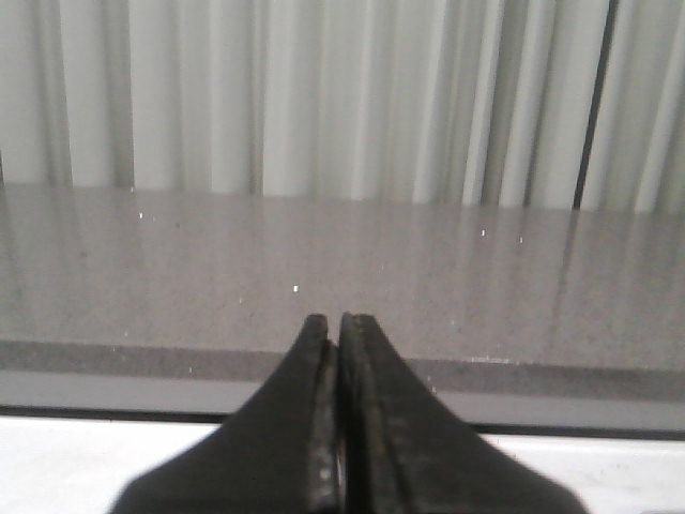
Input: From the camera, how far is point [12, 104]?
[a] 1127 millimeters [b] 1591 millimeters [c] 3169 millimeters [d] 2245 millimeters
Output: [a]
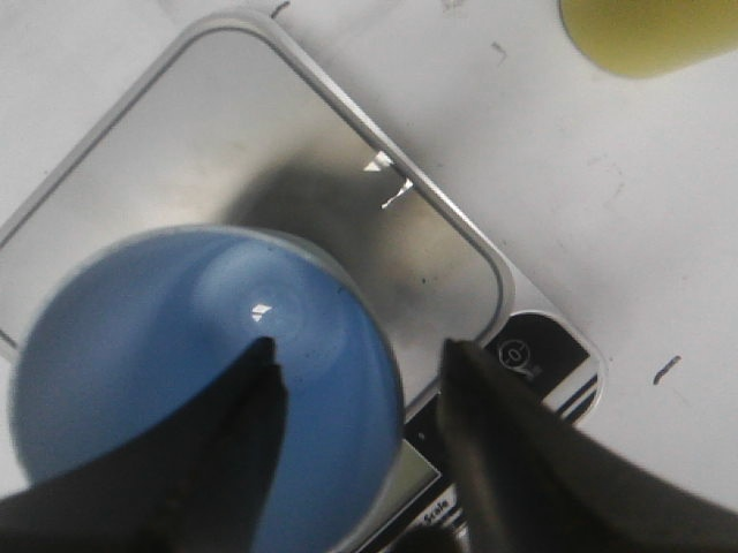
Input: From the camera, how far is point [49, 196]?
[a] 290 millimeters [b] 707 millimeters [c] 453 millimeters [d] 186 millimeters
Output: [d]
